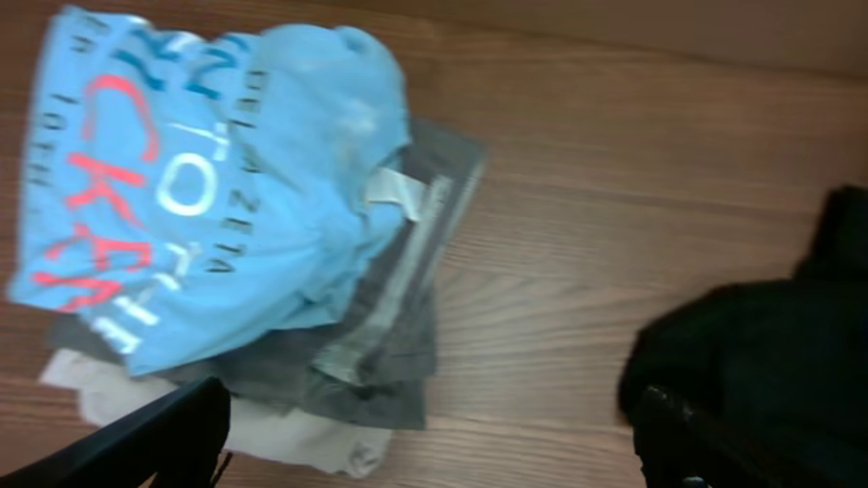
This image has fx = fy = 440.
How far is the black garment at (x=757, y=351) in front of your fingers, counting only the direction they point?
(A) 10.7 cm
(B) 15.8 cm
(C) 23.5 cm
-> C
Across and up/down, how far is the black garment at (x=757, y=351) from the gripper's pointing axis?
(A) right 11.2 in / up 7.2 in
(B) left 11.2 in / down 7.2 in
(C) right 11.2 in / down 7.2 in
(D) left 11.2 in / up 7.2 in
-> C
